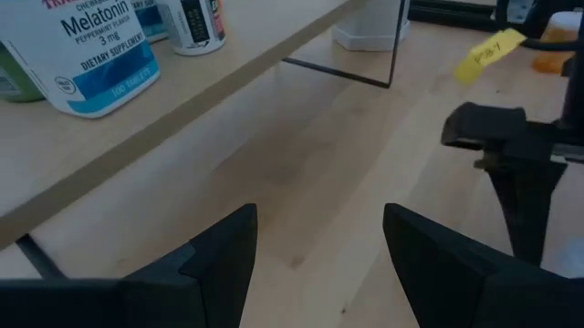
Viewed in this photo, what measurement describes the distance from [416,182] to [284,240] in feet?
0.456

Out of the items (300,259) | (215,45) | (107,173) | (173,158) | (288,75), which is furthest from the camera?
(288,75)

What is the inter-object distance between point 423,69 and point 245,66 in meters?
0.352

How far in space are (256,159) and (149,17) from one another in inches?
6.73

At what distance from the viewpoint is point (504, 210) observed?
0.195 metres

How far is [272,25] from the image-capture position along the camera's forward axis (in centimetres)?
20.7

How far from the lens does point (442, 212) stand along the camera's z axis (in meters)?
0.258

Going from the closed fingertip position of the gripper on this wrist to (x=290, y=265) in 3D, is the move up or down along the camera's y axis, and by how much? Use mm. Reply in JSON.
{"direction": "down", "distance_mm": 59}

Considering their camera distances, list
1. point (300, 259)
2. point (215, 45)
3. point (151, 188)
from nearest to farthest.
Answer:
point (215, 45) → point (300, 259) → point (151, 188)

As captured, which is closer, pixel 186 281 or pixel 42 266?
pixel 186 281

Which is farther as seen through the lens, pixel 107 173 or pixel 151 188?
pixel 151 188

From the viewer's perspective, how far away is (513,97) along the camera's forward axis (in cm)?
36.8

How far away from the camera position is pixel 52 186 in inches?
4.38

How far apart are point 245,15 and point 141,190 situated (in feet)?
0.658

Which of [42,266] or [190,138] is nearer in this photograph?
[42,266]

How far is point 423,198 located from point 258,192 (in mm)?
155

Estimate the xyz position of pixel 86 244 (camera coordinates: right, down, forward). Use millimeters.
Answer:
(-186, 69, 261)

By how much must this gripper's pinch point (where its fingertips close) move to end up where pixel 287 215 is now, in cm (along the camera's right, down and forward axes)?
(-1.6, 2.5, 15.9)

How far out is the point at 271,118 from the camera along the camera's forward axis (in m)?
0.375

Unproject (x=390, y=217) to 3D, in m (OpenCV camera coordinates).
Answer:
(0.032, 0.017, 0.100)

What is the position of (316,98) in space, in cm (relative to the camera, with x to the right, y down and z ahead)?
(2.9, -9.2, 40.0)

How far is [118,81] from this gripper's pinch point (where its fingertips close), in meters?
0.113

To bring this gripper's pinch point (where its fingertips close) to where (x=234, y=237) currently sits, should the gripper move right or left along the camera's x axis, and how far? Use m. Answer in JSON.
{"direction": "left", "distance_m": 0.026}

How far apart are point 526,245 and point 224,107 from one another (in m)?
0.348

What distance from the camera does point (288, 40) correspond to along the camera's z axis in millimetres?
193

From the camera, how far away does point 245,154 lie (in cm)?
33.2

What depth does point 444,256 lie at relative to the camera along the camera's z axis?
0.229 ft
